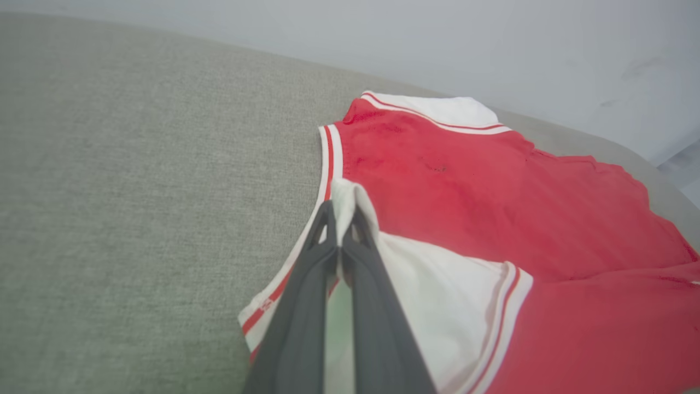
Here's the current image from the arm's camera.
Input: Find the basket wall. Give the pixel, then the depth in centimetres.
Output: I don't see the basket wall anywhere in the frame.
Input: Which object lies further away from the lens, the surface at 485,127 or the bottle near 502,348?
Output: I can't find the bottle in this picture.
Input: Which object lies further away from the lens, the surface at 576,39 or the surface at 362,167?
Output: The surface at 576,39, I'd say.
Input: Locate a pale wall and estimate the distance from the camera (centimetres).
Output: 437,44, 48.9 centimetres
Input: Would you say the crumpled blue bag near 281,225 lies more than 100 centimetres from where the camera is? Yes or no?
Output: I'd need a view that shows the crumpled blue bag, and this one doesn't.
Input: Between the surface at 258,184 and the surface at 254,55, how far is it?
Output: Straight line: 19.9 centimetres.
